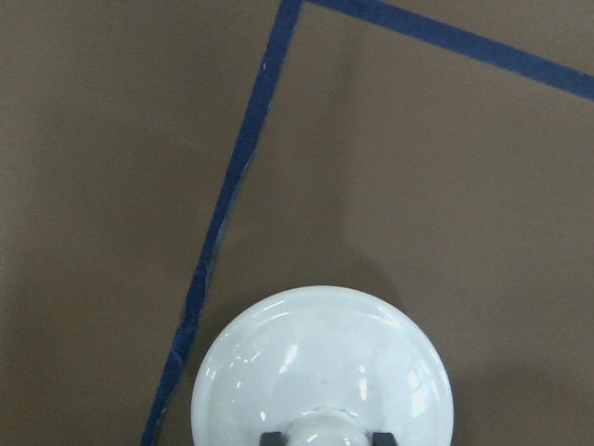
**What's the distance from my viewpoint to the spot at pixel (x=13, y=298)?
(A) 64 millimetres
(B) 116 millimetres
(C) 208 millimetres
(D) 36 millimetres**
(C)

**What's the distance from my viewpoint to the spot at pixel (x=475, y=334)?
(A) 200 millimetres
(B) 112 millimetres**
(A)

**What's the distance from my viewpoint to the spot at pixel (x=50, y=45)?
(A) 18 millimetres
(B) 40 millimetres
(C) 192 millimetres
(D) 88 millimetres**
(C)

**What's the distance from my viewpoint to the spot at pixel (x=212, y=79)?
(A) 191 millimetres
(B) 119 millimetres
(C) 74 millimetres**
(A)

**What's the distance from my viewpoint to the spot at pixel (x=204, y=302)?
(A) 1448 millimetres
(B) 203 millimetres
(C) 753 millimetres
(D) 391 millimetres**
(B)

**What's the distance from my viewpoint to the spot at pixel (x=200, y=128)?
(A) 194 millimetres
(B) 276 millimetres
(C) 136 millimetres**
(A)

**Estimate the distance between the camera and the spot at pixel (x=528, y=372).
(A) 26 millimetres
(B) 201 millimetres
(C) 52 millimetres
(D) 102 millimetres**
(B)

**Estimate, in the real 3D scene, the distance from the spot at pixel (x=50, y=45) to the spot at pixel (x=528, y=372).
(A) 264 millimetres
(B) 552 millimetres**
(A)

